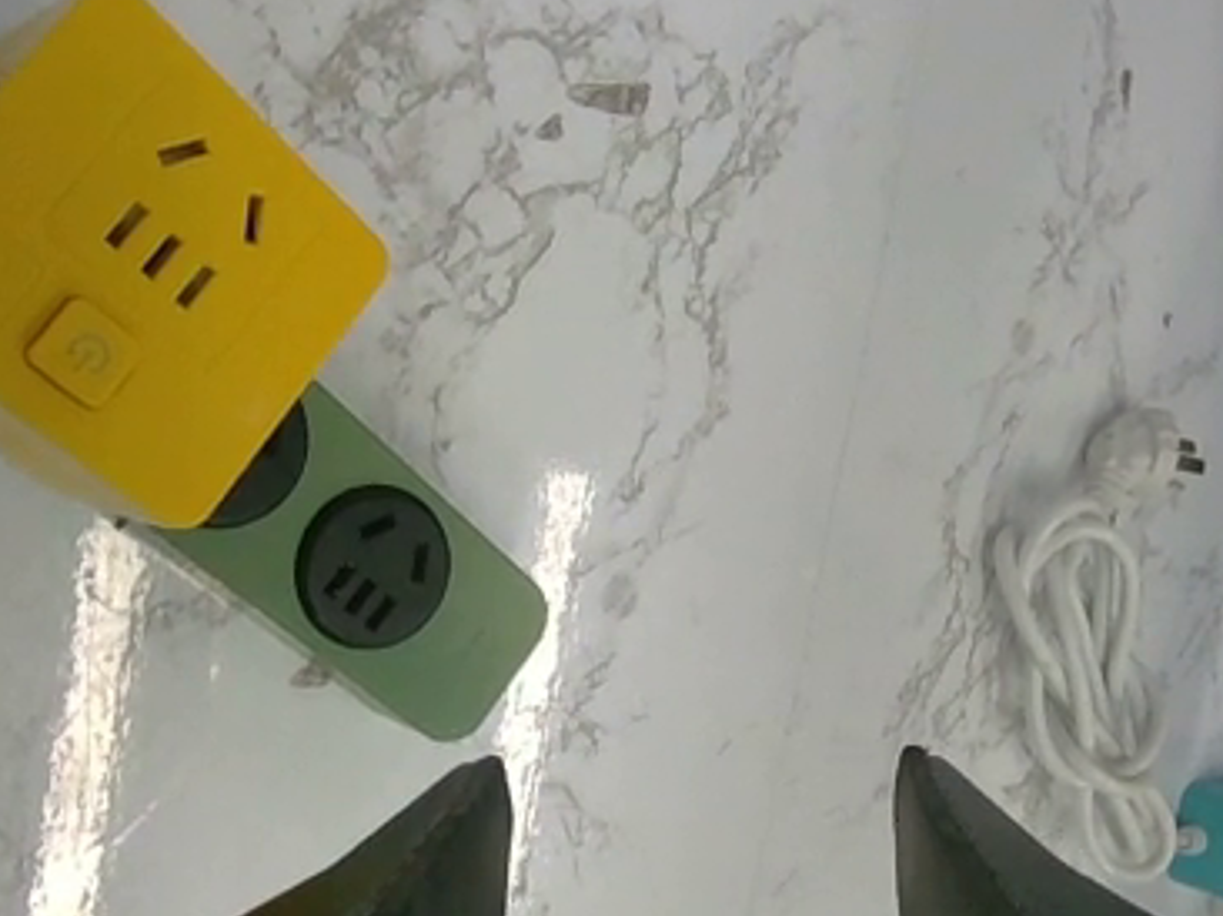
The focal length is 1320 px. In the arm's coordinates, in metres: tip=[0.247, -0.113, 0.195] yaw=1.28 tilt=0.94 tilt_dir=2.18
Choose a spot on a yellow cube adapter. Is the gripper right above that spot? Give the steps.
Yellow cube adapter: at (91, 259)
Where the gripper would land: (154, 578)
Error right in the image: about -0.034 m
Error up in the image: about 0.062 m
Image right, in the arm's axes = (cos(yaw), sin(yaw)) = (cos(1.28), sin(1.28)) = (0.287, 0.958)
Image up, in the arm's axes = (-sin(yaw), cos(yaw)) = (-0.958, 0.287)
Move = error right * image right + error up * image up = -0.034 * (0.287, 0.958) + 0.062 * (-0.958, 0.287) = (-0.069, -0.015) m
Goal = tip + move = (0.247, -0.113) + (-0.069, -0.015) = (0.178, -0.128) m
Length of the move = sqrt((-0.069)^2 + (-0.015)^2) = 0.071 m
Lined up (within 0.02 m)? 0.071 >= 0.02, so no
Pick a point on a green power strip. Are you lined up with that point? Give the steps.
Green power strip: at (409, 610)
Where the gripper would land: (154, 578)
Error right in the image: about 0.047 m
Error up in the image: about -0.009 m
Image right, in the arm's axes = (cos(yaw), sin(yaw)) = (cos(1.28), sin(1.28)) = (0.287, 0.958)
Image up, in the arm's axes = (-sin(yaw), cos(yaw)) = (-0.958, 0.287)
Move = error right * image right + error up * image up = 0.047 * (0.287, 0.958) + (-0.009) * (-0.958, 0.287) = (0.022, 0.042) m
Goal = tip + move = (0.247, -0.113) + (0.022, 0.042) = (0.269, -0.071) m
Length of the move = sqrt(0.022^2 + 0.042^2) = 0.047 m
Lined up (within 0.02 m)? 0.047 >= 0.02, so no
